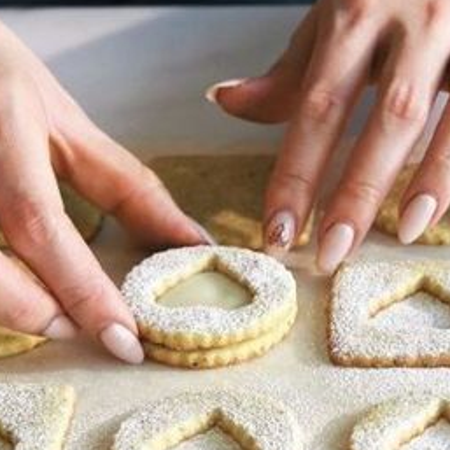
- Camera-to-round cookie at (209, 317) range?
- 28.3 inches
- Compute the depth of the square cookie with triangle cutout at (410, 337) in camera coordinates.
- 28.2 inches
- What distance separates the spot at (175, 281) from the camera?
- 29.2 inches
- Depth estimate for the spot at (21, 295), please.
- 27.6 inches
- What's the range from the camera to the spot at (53, 254)?
- 27.9 inches
